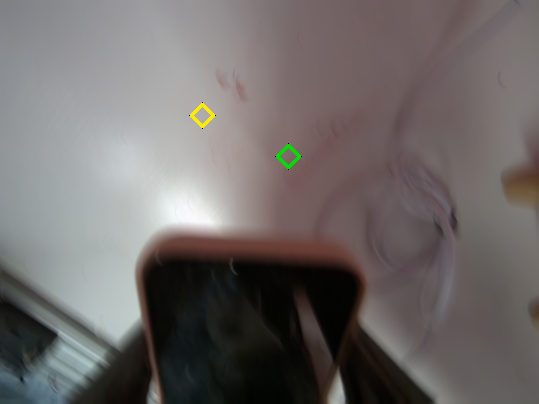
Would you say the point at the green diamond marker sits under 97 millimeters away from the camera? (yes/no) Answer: no
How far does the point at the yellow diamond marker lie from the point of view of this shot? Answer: 175 millimeters
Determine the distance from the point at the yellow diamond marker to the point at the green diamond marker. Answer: 76 millimeters
